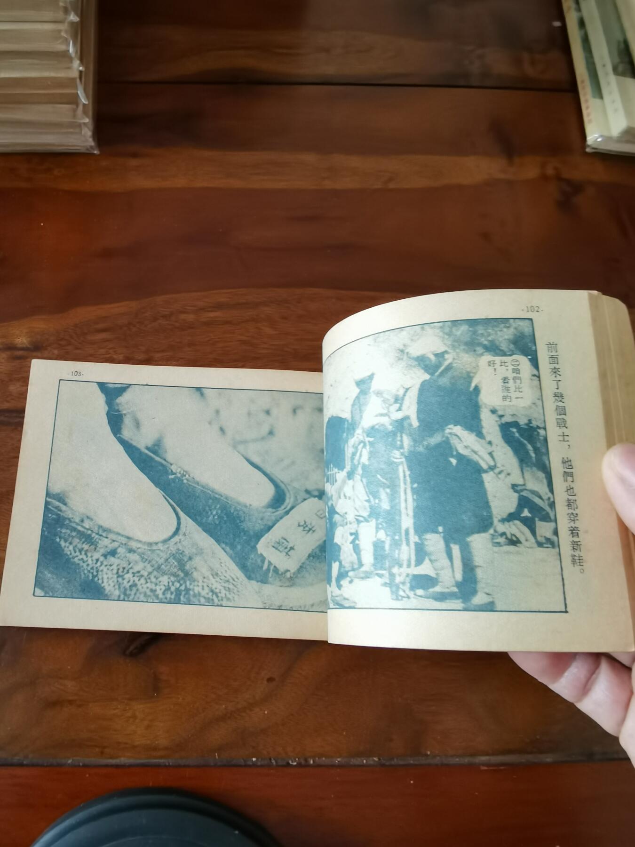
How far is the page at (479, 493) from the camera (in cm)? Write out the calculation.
Edges: (479, 291), (479, 651)
Real size ≈ 10.9 cm
Size in the image = 651 - 291 = 360 px
Focal length ≈ 660 px
Depth = focal length · real size / size in the image = 660 · 10.9 / 360 = 20.0 cm
